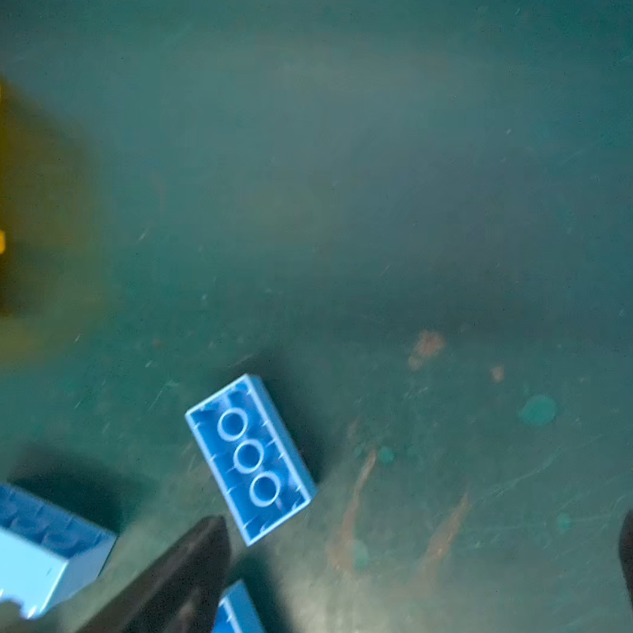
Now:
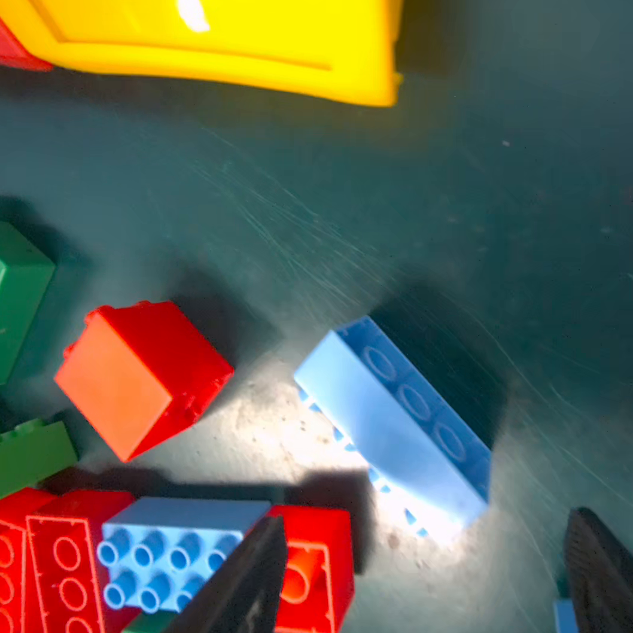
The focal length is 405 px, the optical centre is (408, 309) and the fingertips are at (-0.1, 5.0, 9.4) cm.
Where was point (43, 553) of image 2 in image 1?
out of view
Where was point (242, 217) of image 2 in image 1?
out of view
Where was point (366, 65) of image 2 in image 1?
out of view
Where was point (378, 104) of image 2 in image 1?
out of view
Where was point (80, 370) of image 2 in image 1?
out of view
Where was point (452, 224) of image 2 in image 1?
[54, 397]
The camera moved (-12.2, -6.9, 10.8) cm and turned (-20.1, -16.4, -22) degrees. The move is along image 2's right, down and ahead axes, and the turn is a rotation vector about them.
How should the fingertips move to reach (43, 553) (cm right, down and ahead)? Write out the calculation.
Match in image 1: out of view, so can't triangulate
Estimated depth ~ 16.6 cm
Right of the camera ~ -15.0 cm
Down from the camera ~ 9.4 cm
Offset = (right, down, depth) - fingertips = (-15.0, 9.4, 16.6) - (-0.1, 5.0, 9.4) = (-14.9, 4.4, 7.2) cm
Would the fingertips close on that exact spot? no
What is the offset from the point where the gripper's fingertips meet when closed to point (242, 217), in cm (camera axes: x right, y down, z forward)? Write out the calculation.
Match in image 1: out of view, so can't triangulate
Estimated depth ~ 15.2 cm
Right of the camera ~ -6.3 cm
Down from the camera ~ -3.2 cm
Offset = (right, down, depth) - fingertips = (-6.3, -3.2, 15.2) - (-0.1, 5.0, 9.4) = (-6.2, -8.2, 5.8) cm
Would the fingertips close on that exact spot? no
